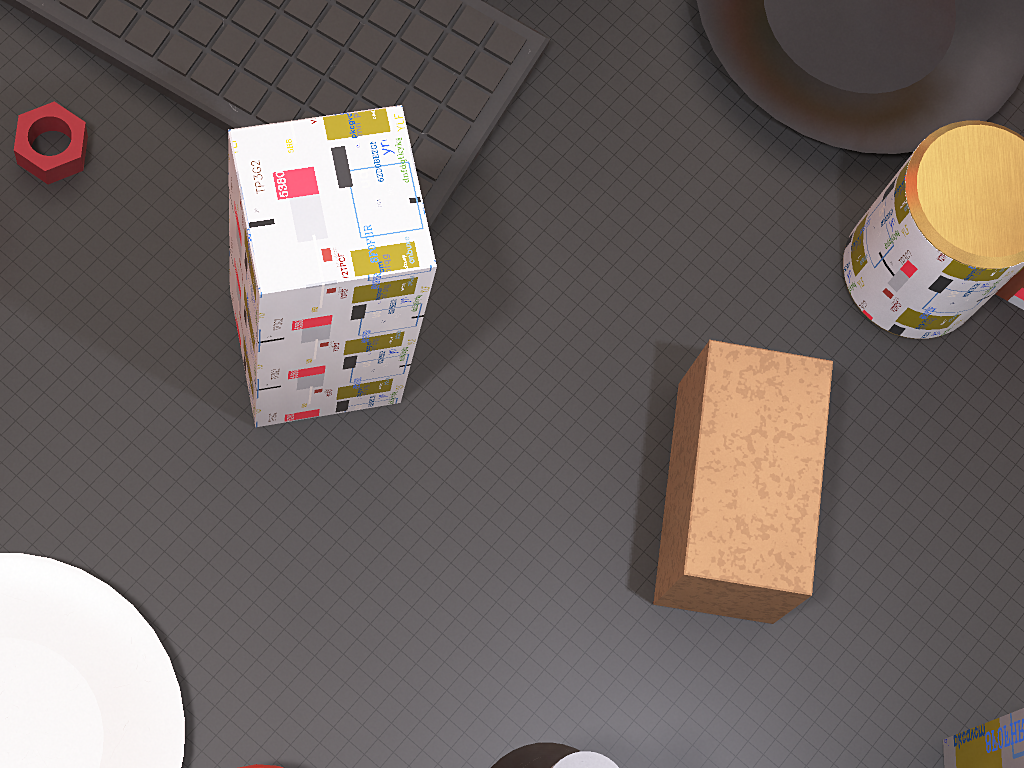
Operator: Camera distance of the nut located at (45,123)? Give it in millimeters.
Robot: Around 989 mm
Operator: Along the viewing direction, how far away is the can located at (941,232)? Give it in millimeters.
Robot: Around 922 mm
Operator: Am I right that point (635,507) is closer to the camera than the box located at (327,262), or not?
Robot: No
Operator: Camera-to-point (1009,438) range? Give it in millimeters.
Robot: Around 1015 mm
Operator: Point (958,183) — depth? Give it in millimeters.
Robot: Around 930 mm
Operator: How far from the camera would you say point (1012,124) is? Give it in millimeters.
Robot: Around 1069 mm
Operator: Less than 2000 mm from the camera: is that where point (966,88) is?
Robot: Yes
